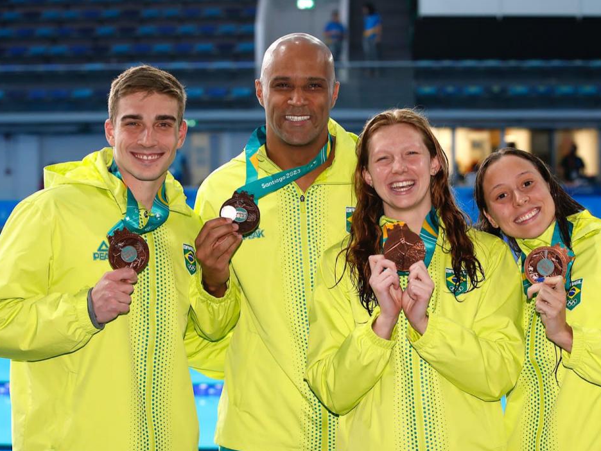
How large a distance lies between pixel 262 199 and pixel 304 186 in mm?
167

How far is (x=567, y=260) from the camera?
7.26 feet

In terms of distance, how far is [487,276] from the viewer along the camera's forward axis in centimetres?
217

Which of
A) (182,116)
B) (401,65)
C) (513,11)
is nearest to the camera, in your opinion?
(182,116)

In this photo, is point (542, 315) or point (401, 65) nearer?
point (542, 315)

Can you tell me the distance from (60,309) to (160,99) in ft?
2.51

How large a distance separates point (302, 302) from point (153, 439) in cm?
66

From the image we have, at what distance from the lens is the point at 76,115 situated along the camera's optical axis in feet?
54.2

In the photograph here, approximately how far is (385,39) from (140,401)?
21.3 metres

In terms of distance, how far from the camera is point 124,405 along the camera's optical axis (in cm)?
224

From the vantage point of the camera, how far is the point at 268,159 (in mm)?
2779

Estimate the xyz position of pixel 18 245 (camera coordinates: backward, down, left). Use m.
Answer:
(-2.18, 0.06, 0.83)

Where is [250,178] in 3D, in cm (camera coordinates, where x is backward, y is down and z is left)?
(-269, -17, 19)

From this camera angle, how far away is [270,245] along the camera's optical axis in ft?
8.58

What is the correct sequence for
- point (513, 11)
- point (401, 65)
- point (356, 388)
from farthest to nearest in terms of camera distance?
point (513, 11) > point (401, 65) > point (356, 388)

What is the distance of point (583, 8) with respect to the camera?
1912 centimetres

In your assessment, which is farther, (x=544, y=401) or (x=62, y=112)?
(x=62, y=112)

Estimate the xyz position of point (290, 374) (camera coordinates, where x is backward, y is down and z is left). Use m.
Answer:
(-2.49, 0.51, 0.03)

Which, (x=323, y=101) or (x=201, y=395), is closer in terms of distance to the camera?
(x=323, y=101)

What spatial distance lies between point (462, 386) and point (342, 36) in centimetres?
1742

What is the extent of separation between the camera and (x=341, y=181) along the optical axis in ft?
8.76

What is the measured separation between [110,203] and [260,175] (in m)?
0.60

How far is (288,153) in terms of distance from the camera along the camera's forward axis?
2758mm
